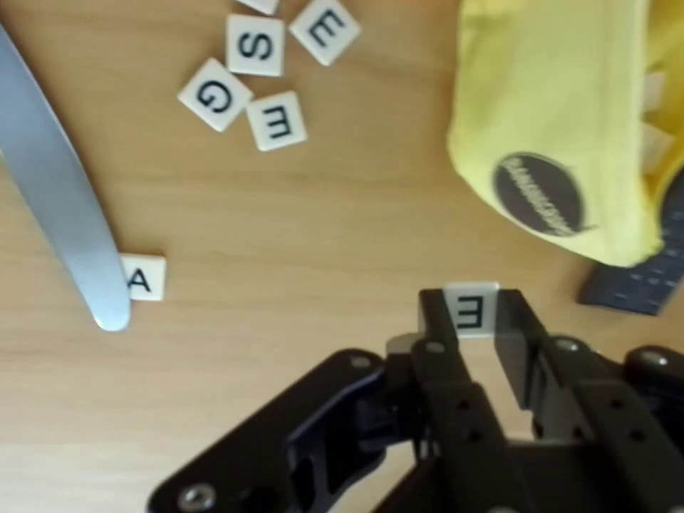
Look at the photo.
1. Identify the one closer to the camera: the point at <231, 400> or the point at <454, 60>.
point at <454, 60>
2. Length of the straight line joining the point at <566, 345> and the point at <454, 60>? Give it in millimeters.
126
3. Which one is less deep in the scene, the point at <137, 144> or the point at <382, 256>?
point at <137, 144>
